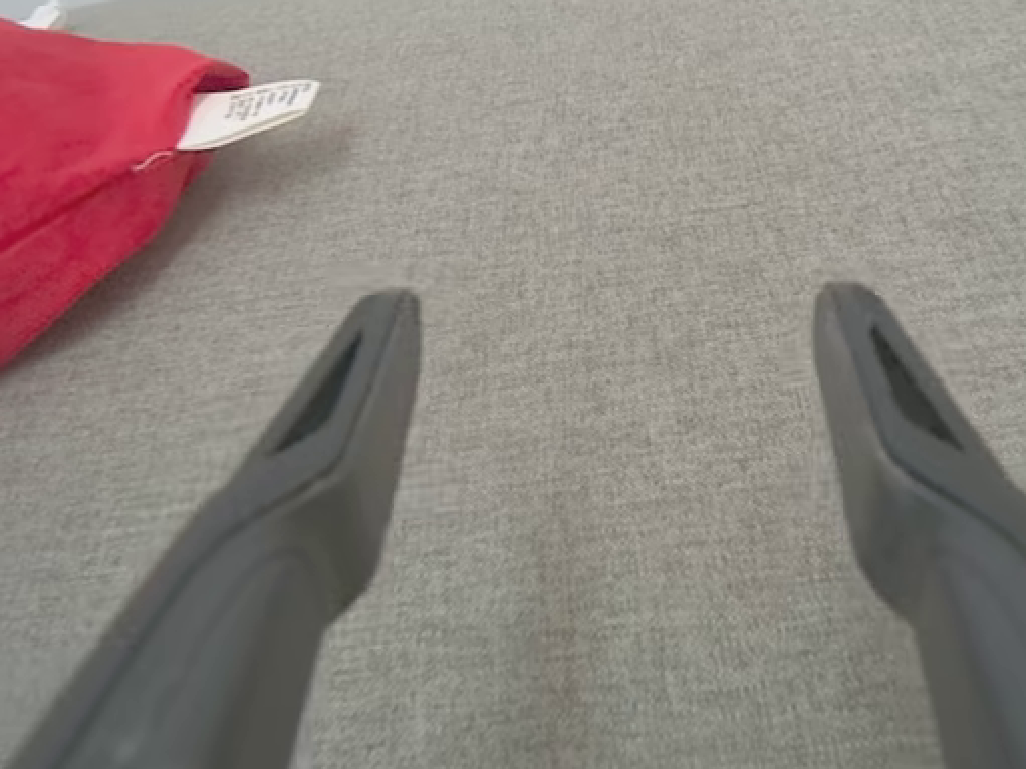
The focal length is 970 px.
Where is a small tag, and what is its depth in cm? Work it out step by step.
Position in the image: (262, 107)
Edges: (188, 124), (312, 103)
Size in pixels = sqrt((312 - 188)^2 + (124 - 103)^2) = 126 px
True size: about 3.2 cm
Distance from the camera = focal length * true size / size in pixels = 970 * 3.2 / 126 = 24.6 cm
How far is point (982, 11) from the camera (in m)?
0.26
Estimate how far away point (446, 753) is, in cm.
14.3
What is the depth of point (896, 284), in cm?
18.9
